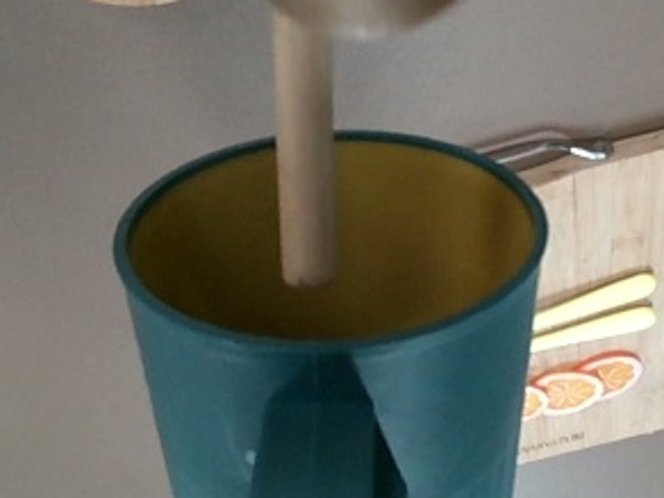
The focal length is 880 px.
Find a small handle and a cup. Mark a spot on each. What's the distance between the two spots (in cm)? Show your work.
Small handle: pixel (626, 321), depth ~ 59.5 cm
Cup: pixel (333, 405), depth ~ 13.7 cm
Offset in the image plane ~ 17.6 cm
Depth offset = 59.5 - 13.7 = 45.8 cm
Distance = sqrt(offset in the image plane**2 + depth offset**2) = sqrt(17.6**2 + 45.8**2) = 49.1 cm
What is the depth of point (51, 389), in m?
0.588
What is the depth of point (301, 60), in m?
0.143
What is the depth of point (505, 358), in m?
0.153
